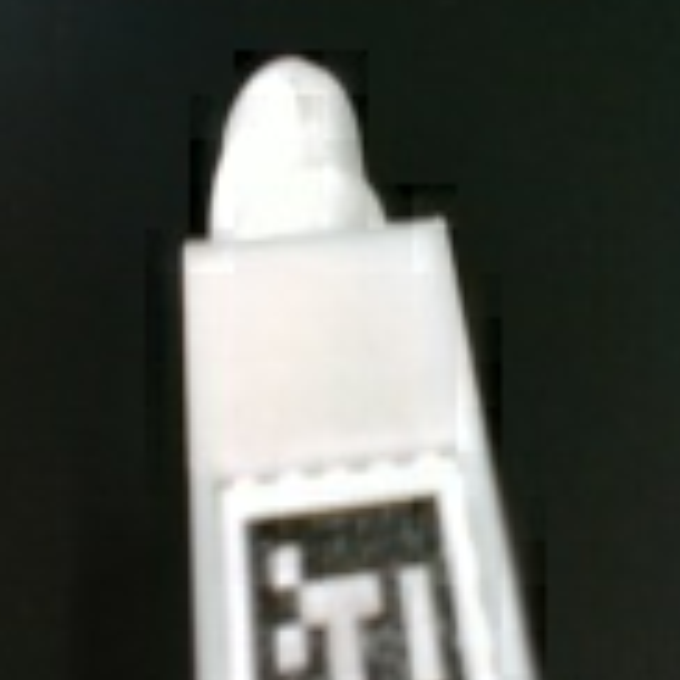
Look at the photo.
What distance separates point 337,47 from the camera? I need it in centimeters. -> 16.4 centimeters from the camera.
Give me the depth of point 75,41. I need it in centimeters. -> Looks like 15.9 centimeters.
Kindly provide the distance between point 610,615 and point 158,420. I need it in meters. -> They're about 0.065 meters apart.
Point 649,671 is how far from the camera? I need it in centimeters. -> About 11.6 centimeters from the camera.
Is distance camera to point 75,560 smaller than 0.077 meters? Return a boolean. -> False
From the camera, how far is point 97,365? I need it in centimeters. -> Its depth is about 13.0 centimeters.
